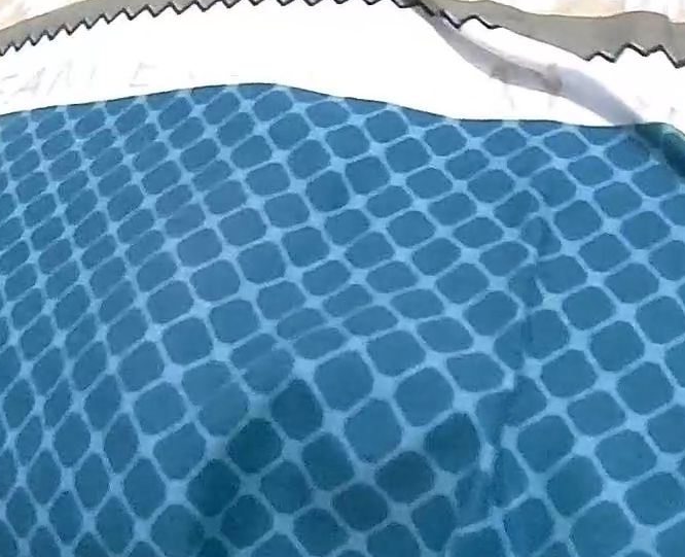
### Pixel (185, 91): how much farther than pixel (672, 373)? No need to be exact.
About 8 centimetres.

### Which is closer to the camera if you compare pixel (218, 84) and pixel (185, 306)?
Pixel (185, 306).

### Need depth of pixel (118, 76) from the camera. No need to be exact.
About 24 centimetres.

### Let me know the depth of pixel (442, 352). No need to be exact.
About 16 centimetres.

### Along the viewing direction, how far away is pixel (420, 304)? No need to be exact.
About 17 centimetres.

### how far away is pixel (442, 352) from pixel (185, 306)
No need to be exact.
About 6 centimetres.

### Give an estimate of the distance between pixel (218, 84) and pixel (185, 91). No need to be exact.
About 1 centimetre.

